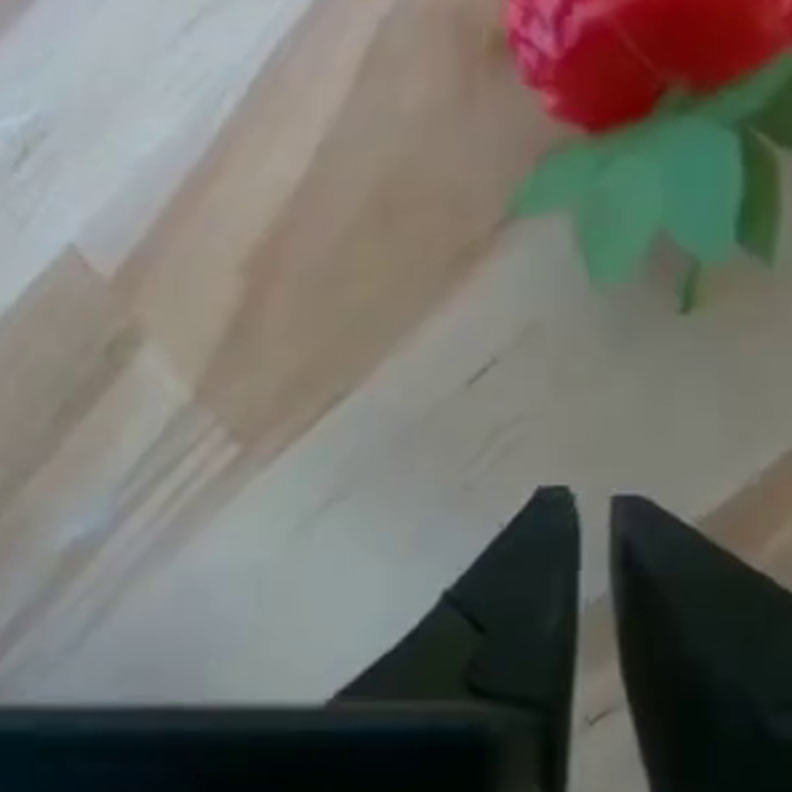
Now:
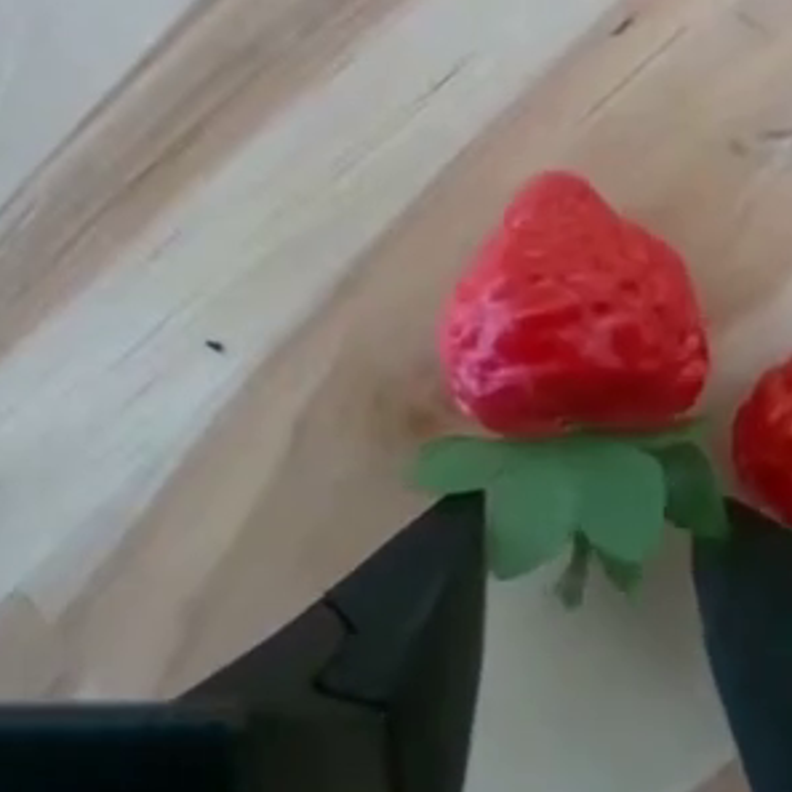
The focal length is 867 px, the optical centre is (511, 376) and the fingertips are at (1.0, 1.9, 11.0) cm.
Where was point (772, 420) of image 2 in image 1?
out of view
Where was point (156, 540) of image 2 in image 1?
[218, 184]
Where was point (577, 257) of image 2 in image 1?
out of view
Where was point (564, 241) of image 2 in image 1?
out of view
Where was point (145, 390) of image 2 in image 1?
[201, 17]
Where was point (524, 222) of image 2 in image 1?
out of view
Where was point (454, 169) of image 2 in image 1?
out of view
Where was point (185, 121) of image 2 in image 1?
out of view
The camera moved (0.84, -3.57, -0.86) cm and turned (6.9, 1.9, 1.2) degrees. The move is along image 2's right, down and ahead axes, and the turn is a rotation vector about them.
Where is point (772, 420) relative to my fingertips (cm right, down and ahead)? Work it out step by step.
Same point in image 1: out of view, so can't triangulate
Estimated depth ≈ 10.2 cm
Right of the camera = (x - centre x) * depth / focal length = (772 - 511) * 10.2 / 867 = 3.1 cm
Down from the camera = (y - centre y) * depth / focal length = (420 - 376) * 10.2 / 867 = 0.5 cm
From the fingertips = (right, down, depth) - fingertips = (3.1, 0.5, 10.2) - (1.0, 1.9, 11.0) = (2.1, -1.4, -0.8) cm
Would closing now pinch that exact spot? maybe
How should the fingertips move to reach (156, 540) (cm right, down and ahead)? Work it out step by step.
Same point in image 1: (218, 184)
Lens distortion: small
Without the rotation = (218, 184) rotated by (-6.9, -1.9, -1.2) degrees = (189, 296)
Disparity in y = 296 - 540 = -244 px
Pixels from centre = 296 - 376 = -80 px
Depth = (focal length * move down - pixels from centre * move ahead) / disparity = (867 * (-3.57) - (-80) * (-0.86)) / (-244) = (-3095.19 - 68.8) / (-244) = -3163.99 / (-244) = 13.0 cm
Right of the camera = (x - centre x) * depth / focal length = (156 - 511) * 13.0 / 867 = -5.3 cm
Down from the camera = (y - centre y) * depth / focal length = (540 - 376) * 13.0 / 867 = 2.5 cm
From the fingertips = (right, down, depth) - fingertips = (-5.3, 2.5, 13.0) - (1.0, 1.9, 11.0) = (-6.3, 0.6, 2.0) cm
Would closing now pinch that exact spot? no
